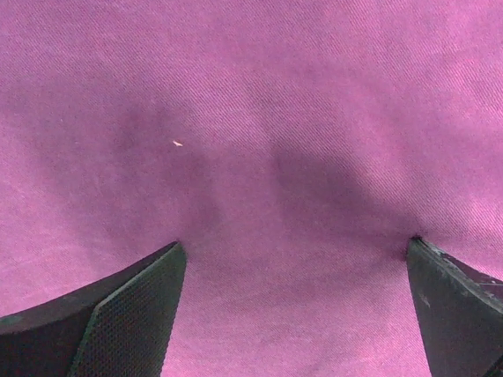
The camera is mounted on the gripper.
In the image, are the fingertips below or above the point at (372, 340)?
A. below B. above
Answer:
B
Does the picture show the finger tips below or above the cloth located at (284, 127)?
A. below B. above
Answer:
A
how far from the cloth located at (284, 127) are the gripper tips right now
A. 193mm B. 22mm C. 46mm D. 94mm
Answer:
C
